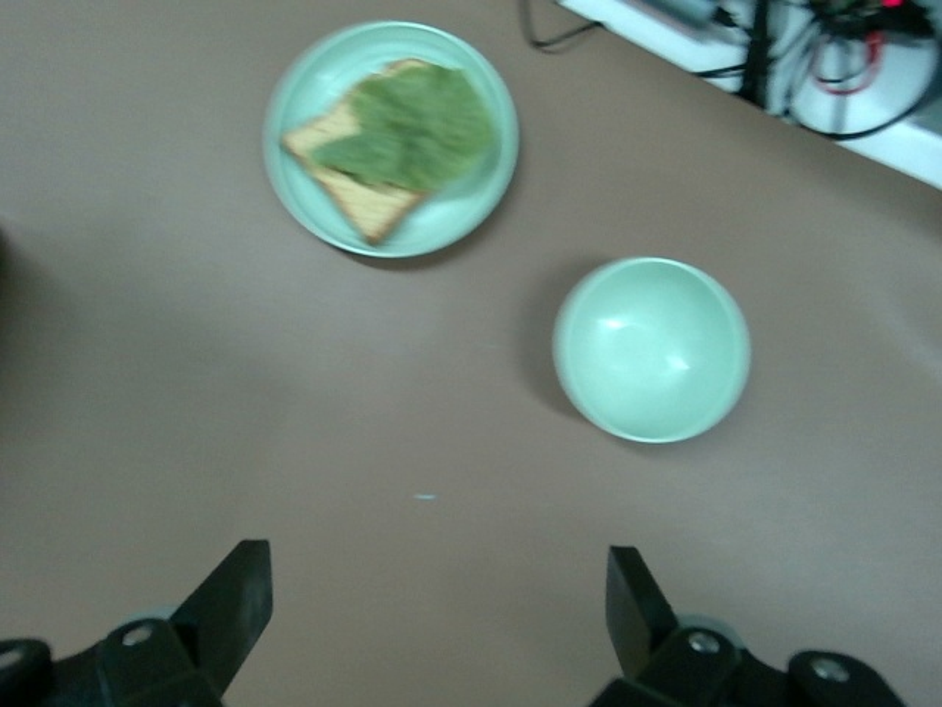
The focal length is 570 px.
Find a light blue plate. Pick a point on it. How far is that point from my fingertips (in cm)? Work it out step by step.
Where the fingertips would meet: at (439, 575), depth ≈ 16.4 cm
Light blue plate: at (355, 52), depth ≈ 48.2 cm
Ahead = object depth − fingertip depth = 48.2 − 16.4 = 31.8 cm
Right of the fingertips ≈ -9.2 cm
Down from the fingertips ≈ -32.4 cm
Distance = √(ahead² + right² + down²) = √(31.8² + (-9.2)² + (-32.4)²) = 46.3 cm
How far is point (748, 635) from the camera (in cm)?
44.6
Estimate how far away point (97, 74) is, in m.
0.496
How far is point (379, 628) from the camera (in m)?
0.453
